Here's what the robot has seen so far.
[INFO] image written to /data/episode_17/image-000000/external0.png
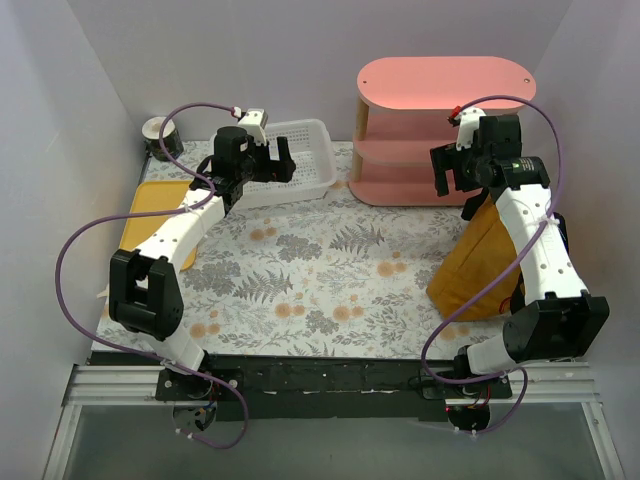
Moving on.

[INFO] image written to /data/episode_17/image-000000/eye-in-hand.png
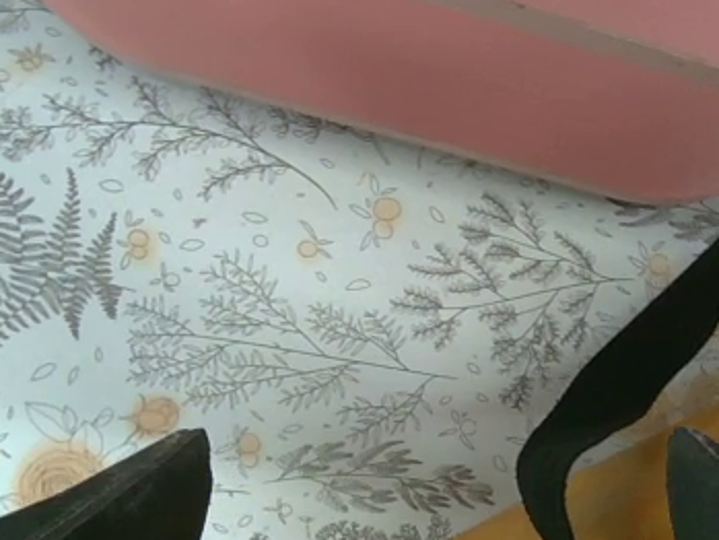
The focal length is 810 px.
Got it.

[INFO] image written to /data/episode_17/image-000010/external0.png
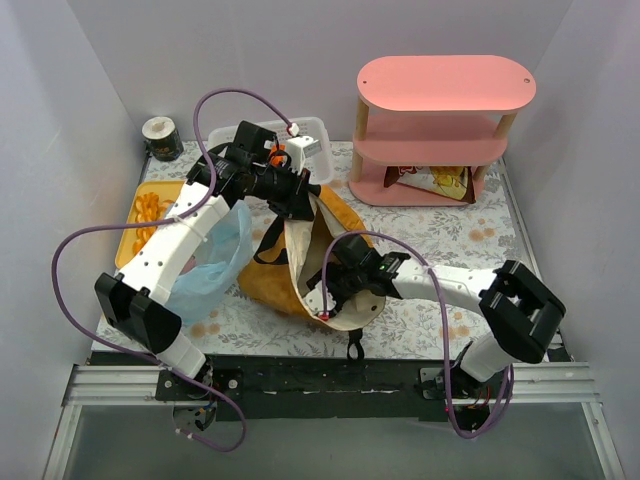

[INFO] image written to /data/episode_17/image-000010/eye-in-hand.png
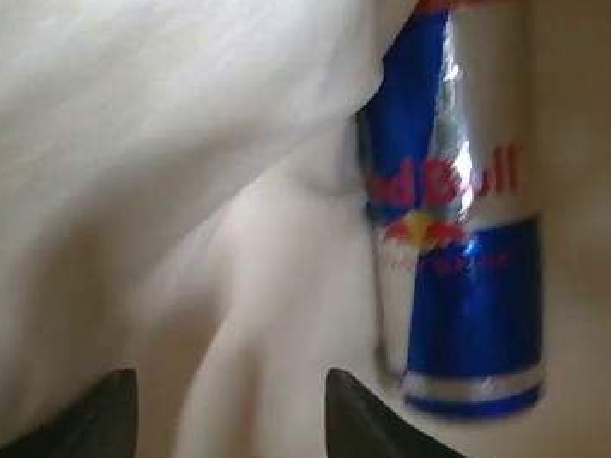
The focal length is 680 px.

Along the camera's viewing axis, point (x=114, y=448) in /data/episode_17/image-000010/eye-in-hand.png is 11.3 cm out.
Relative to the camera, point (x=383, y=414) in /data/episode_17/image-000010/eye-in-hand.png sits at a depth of 11.2 cm.
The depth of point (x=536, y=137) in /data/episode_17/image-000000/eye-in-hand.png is 37.1 cm.
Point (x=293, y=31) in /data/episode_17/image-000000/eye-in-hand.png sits 37.0 cm from the camera.
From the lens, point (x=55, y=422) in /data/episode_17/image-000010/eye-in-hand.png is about 10.3 cm away.
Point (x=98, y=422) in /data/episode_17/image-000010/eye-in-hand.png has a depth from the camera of 10.5 cm.
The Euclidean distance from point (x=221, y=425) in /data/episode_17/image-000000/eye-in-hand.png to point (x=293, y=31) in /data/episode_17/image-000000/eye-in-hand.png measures 18.3 cm.
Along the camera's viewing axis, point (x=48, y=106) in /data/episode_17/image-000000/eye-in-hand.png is 39.5 cm out.
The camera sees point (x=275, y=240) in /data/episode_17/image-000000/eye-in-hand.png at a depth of 39.4 cm.
